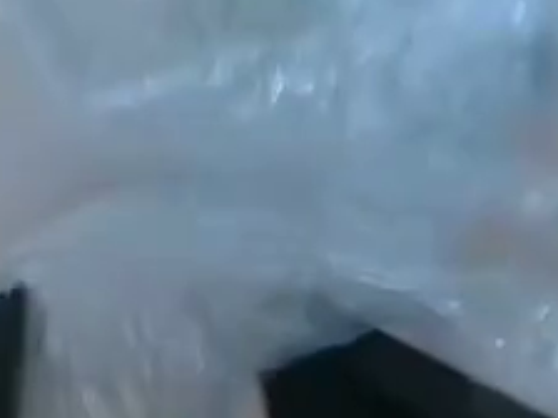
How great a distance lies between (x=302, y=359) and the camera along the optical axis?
9.4 centimetres

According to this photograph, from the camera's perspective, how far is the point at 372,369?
0.270ft

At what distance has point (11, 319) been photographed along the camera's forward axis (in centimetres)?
8.6

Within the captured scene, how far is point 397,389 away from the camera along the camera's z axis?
7.8 centimetres

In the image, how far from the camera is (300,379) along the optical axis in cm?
9.5

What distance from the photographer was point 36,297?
0.292ft
